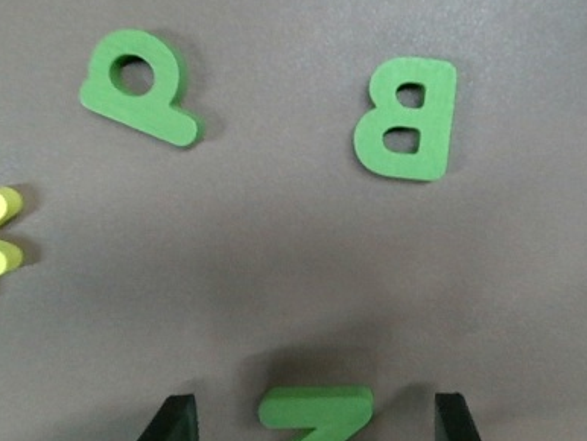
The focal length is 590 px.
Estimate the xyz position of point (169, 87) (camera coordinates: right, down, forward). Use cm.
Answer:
(-3.2, -3.4, 15.4)

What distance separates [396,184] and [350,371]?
5.5cm

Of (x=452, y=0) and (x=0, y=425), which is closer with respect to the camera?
(x=452, y=0)

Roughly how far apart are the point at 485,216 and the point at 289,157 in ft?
0.183

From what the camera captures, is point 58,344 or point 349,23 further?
point 58,344

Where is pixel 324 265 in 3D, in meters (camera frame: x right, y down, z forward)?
(0.009, 0.012, 0.164)

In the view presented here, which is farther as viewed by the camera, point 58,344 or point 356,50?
point 58,344

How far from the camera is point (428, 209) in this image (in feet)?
0.518

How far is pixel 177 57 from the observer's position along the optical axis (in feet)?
0.511

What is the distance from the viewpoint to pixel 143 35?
0.502 feet

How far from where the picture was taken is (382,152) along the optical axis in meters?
0.150

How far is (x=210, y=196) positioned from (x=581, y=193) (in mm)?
101

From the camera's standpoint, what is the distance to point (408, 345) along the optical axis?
165 millimetres

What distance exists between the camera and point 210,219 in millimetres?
165

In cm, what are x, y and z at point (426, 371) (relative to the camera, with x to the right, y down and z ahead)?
(3.8, 4.3, 16.5)

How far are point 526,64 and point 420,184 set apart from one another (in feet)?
0.139

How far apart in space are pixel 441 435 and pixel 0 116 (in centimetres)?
14.3

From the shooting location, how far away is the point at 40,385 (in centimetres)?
17.9

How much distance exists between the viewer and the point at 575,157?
151 millimetres

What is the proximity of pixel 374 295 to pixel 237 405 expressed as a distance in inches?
2.01

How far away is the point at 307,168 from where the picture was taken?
160 millimetres
